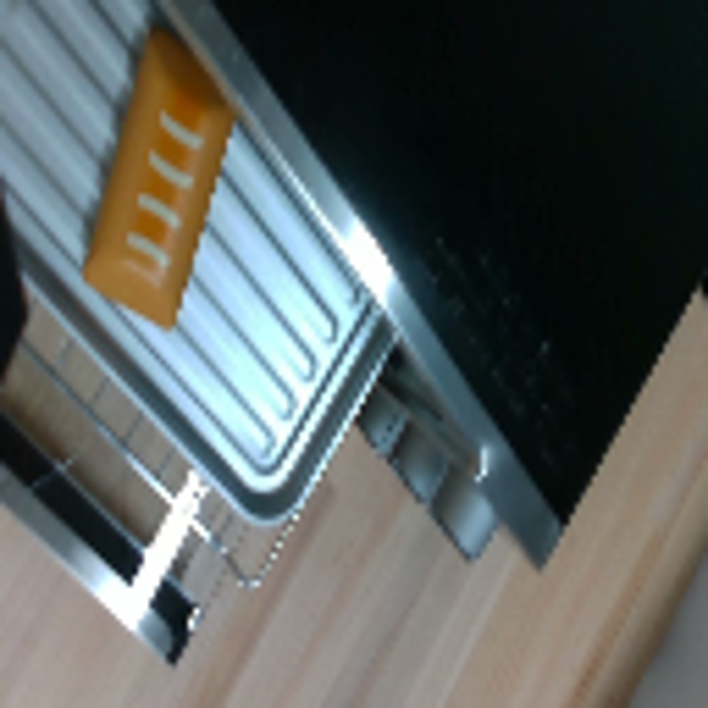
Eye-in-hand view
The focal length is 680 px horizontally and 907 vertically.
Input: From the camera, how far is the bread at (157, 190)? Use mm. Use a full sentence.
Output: Along the camera's viewing axis, the bread at (157, 190) is 343 mm out.
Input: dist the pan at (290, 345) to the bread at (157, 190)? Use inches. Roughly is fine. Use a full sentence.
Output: As the crow flies, the pan at (290, 345) to the bread at (157, 190) is 4 in.
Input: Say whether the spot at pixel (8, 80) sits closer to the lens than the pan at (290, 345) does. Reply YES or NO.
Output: YES
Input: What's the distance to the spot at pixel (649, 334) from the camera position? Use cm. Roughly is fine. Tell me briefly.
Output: The spot at pixel (649, 334) sits 35 cm from the camera.
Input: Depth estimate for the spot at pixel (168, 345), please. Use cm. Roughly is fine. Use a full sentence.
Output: The camera is separated from the spot at pixel (168, 345) by 38 cm.
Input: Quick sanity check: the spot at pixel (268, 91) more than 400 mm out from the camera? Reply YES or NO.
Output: NO
